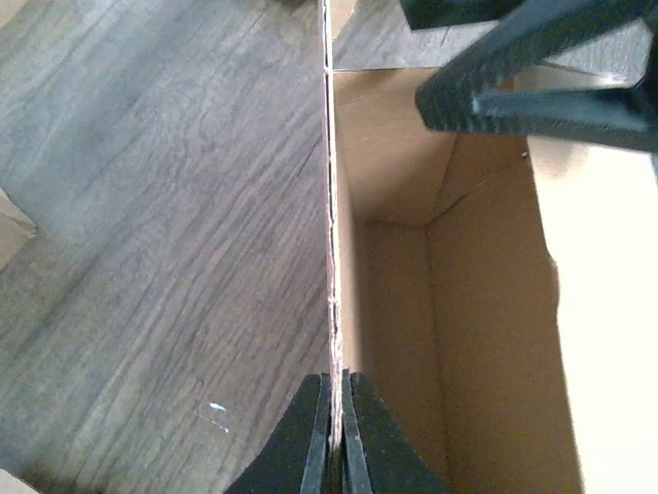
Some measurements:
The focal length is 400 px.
The depth at the spot at [238, 166] is 13.2 inches.
Of the spot at [562, 250] and the spot at [272, 307], the one nearer the lens is the spot at [562, 250].
The distance between the camera and the spot at [627, 330] comes out to 4.9 inches.
In this image, the depth of the spot at [453, 394] is roughly 10.0 inches.
The range from the camera to the spot at [149, 379] is 11.4 inches.
Relative to the camera, the spot at [619, 434] sits at a depth of 4.7 inches.
